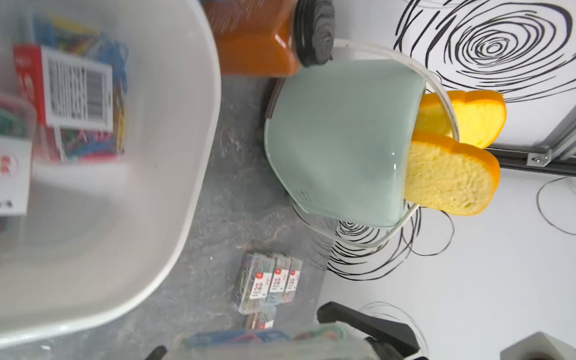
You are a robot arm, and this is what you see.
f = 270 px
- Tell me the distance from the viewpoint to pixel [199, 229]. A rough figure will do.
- That's 26 centimetres.
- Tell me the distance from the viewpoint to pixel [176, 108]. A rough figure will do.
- That's 18 centimetres.
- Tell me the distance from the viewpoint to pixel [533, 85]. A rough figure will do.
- That's 51 centimetres.
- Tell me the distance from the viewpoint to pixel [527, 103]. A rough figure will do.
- That's 55 centimetres.
